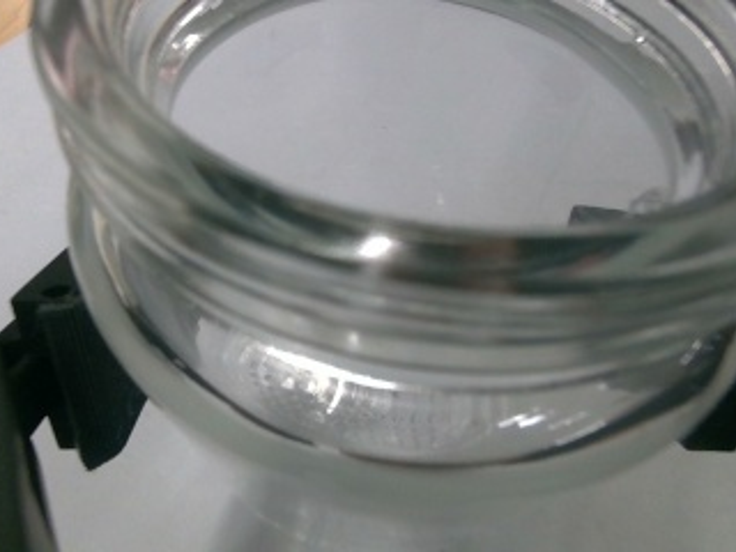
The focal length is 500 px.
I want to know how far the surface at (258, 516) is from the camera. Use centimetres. 14.5 centimetres
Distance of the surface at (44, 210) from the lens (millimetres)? 202 millimetres
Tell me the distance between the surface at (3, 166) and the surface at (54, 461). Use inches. 5.5 inches
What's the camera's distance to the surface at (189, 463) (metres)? 0.155 metres
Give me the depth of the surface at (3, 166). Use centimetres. 21.2 centimetres
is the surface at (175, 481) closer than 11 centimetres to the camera no
